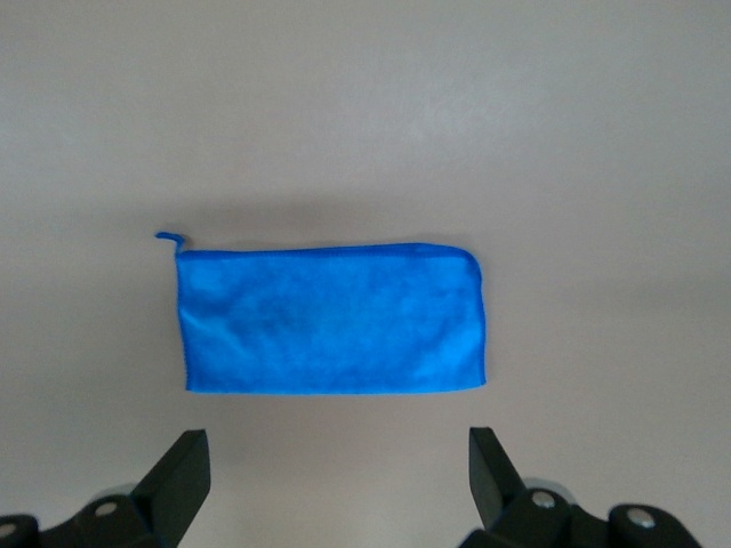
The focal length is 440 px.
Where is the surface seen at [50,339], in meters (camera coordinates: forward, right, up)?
(0.439, -0.318, -0.064)

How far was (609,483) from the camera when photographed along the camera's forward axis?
47.9 centimetres

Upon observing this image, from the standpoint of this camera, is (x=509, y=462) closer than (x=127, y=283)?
Yes

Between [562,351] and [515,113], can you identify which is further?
[562,351]

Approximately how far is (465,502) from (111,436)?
0.39 meters

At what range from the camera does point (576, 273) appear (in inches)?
16.58

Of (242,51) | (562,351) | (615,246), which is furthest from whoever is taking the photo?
(562,351)

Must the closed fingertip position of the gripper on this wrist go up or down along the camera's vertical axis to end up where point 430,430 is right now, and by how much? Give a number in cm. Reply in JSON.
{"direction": "down", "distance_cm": 10.4}

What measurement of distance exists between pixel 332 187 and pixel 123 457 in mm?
367

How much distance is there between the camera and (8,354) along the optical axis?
0.44 metres

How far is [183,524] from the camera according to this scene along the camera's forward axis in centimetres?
12.9

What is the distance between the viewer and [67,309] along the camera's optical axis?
431mm

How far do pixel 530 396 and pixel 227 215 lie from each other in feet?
1.15

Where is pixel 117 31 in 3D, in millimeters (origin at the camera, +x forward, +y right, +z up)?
(369, -212, 206)

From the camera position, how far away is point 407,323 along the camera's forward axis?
0.43 metres

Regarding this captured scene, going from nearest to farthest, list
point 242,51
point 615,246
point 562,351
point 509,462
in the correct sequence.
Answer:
point 509,462, point 242,51, point 615,246, point 562,351

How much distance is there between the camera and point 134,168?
398 millimetres

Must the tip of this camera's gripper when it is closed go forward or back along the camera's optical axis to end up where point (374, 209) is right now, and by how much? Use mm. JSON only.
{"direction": "forward", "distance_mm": 244}

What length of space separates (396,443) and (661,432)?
281mm

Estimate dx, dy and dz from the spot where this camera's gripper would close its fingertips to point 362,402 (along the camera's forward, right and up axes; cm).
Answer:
(29.3, 0.5, -7.1)

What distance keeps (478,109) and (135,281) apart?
14.04 inches

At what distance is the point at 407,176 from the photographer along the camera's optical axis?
0.40 m

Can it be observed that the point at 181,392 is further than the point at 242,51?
Yes

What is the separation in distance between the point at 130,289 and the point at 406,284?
0.873 ft

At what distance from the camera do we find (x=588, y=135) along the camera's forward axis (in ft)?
1.28

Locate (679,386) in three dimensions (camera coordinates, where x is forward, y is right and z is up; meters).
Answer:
(0.450, 0.320, -0.114)

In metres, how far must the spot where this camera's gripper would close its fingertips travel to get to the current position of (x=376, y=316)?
0.27
